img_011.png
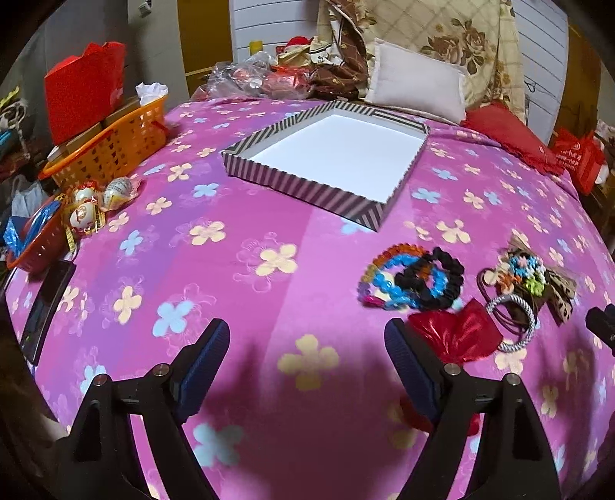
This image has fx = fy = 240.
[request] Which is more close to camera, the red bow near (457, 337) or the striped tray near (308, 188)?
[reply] the red bow
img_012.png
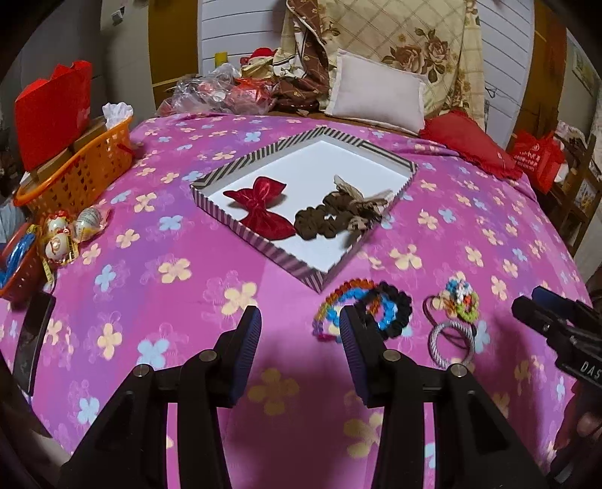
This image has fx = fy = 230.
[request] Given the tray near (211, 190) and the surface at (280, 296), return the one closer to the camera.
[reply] the surface at (280, 296)
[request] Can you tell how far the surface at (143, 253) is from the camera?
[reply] 24.9 cm
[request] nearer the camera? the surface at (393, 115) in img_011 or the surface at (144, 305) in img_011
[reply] the surface at (144, 305) in img_011
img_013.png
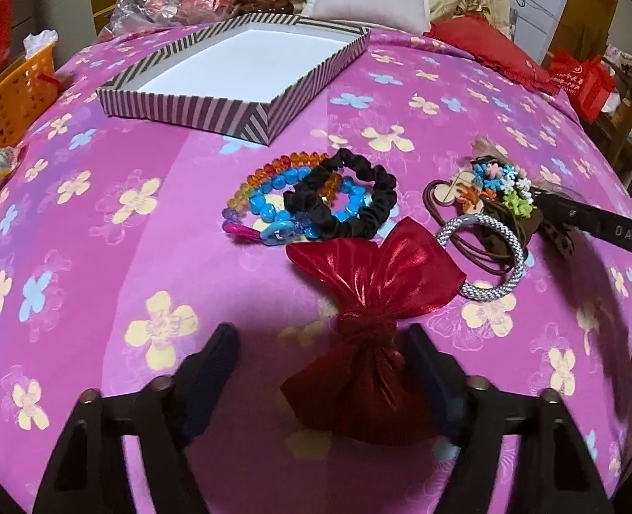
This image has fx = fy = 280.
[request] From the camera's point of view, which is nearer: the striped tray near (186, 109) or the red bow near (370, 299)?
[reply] the red bow
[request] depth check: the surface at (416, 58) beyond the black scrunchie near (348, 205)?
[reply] yes
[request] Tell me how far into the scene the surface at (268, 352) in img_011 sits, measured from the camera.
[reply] 15.8 cm
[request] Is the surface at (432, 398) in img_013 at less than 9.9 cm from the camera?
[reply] yes
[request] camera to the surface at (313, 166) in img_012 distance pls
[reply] 39.3 cm
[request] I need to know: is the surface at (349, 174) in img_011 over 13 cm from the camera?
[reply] yes
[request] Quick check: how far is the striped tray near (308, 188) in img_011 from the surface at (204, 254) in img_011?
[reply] 12.5 cm
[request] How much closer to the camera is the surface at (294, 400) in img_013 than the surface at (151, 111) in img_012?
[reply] 91.2 cm
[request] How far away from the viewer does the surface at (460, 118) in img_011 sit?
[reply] 63.2 cm
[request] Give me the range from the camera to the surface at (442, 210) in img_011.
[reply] 26.1 cm
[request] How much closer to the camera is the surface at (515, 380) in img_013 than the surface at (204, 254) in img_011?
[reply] 10.3 cm
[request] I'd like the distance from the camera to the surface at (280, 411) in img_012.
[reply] 15.3 cm
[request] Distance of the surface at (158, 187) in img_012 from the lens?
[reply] 34.7 cm
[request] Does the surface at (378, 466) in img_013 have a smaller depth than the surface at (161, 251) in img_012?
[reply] yes
